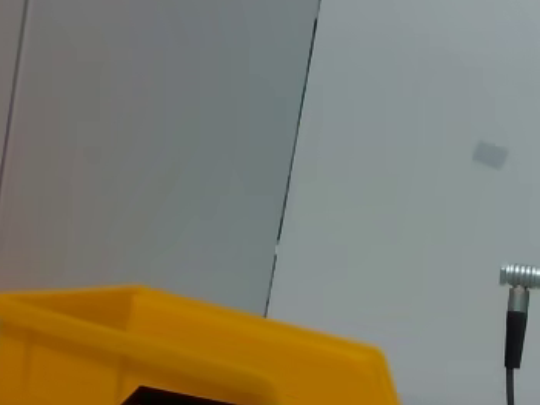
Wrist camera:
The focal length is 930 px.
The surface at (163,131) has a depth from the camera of 0.75 meters.
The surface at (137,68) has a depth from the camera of 0.70 meters.
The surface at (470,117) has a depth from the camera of 0.88 meters.
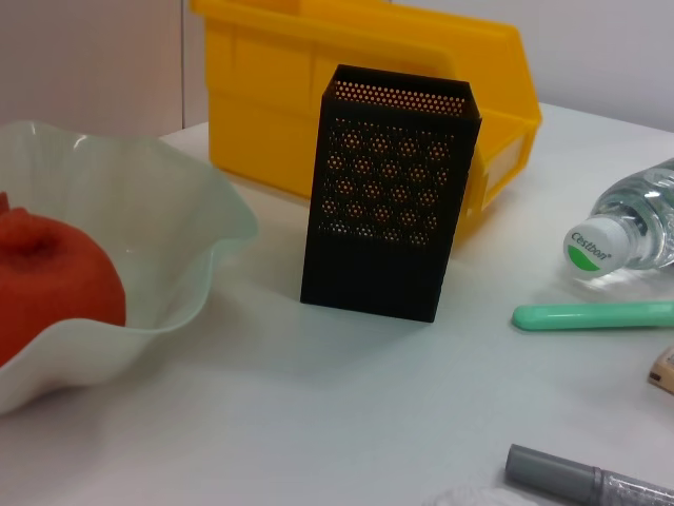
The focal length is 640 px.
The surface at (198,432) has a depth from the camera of 0.25 meters.
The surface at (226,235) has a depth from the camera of 0.30 meters.
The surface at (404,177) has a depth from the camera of 0.30 meters.
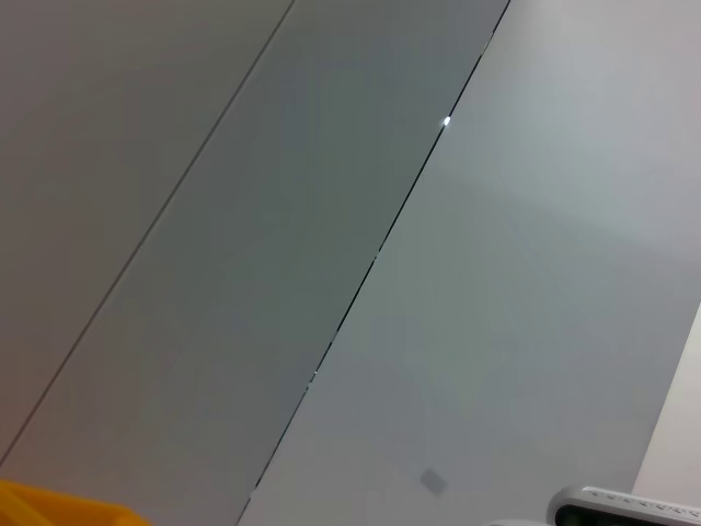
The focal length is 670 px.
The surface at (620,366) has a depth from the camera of 0.80 meters.
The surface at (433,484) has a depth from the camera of 0.79 meters.
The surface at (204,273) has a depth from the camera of 0.62 meters.
